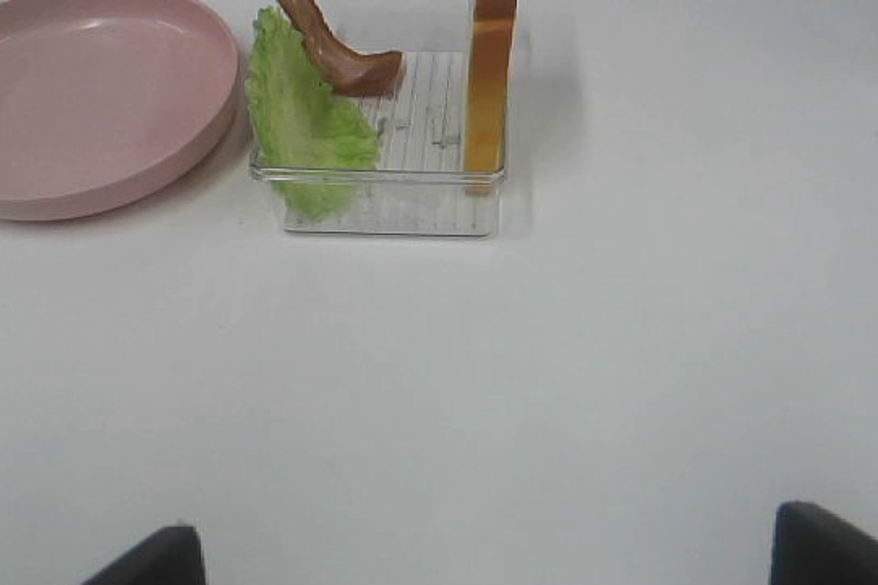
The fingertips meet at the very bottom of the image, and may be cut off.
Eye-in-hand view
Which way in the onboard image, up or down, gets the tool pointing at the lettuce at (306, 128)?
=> up
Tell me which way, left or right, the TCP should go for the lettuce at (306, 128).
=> left
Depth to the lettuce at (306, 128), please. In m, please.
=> approximately 0.470 metres
